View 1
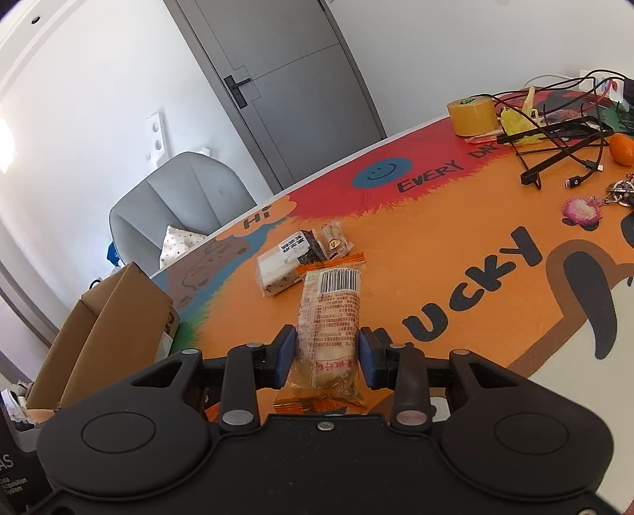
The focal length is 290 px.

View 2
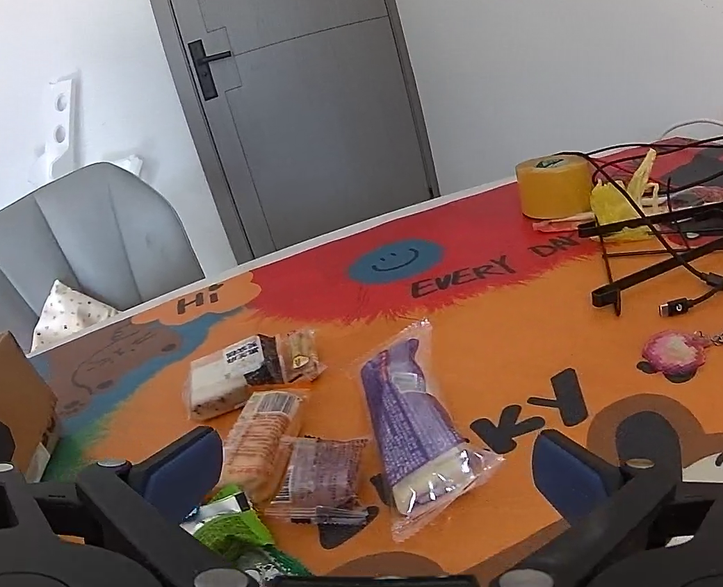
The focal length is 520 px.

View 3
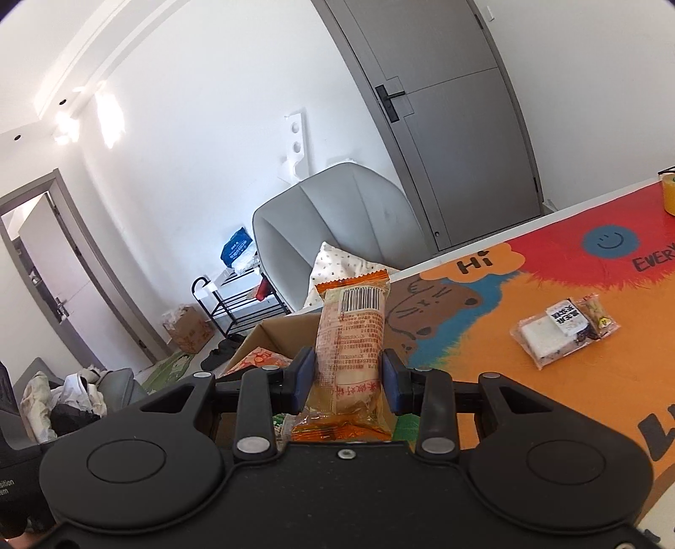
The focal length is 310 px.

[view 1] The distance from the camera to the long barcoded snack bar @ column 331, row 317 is 143 millimeters.
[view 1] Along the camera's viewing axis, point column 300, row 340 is 138 millimeters out.
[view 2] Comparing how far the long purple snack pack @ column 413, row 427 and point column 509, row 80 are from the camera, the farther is point column 509, row 80.
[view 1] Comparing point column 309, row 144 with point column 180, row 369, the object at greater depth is point column 309, row 144.
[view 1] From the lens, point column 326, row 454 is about 47 millimeters away.
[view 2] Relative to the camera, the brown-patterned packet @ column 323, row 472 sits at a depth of 252 millimeters.
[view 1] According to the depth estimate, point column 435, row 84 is 1004 millimeters from the camera.
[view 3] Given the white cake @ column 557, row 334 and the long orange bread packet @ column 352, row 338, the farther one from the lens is the white cake.
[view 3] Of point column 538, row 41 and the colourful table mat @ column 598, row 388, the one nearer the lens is the colourful table mat @ column 598, row 388.
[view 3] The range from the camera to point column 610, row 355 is 212 millimeters.
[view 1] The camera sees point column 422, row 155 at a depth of 408 millimeters.
